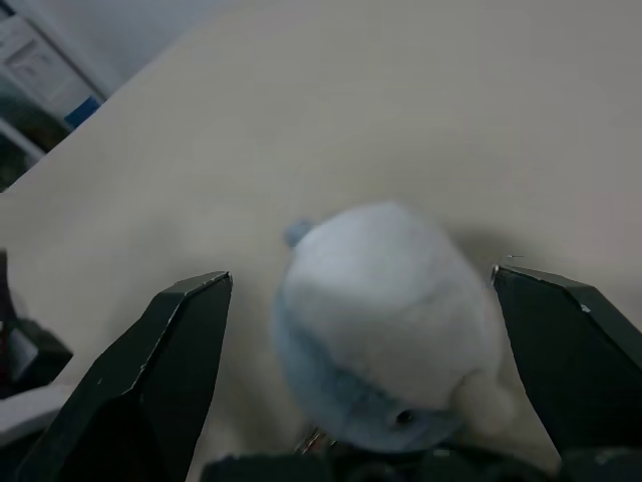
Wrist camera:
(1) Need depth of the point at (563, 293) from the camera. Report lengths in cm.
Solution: 7.6 centimetres.
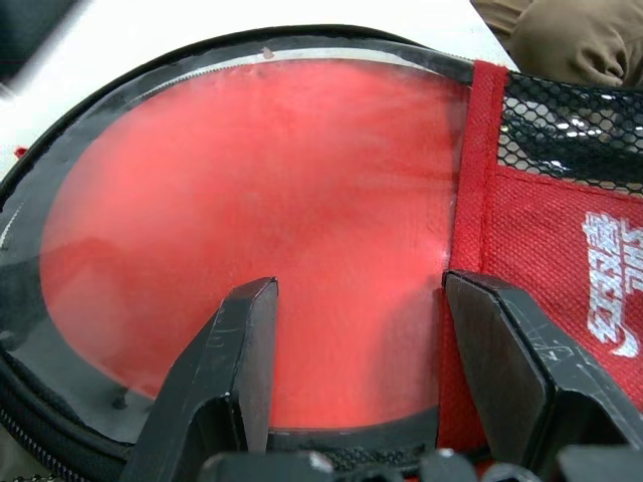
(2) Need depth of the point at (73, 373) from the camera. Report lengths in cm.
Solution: 9.8 centimetres.
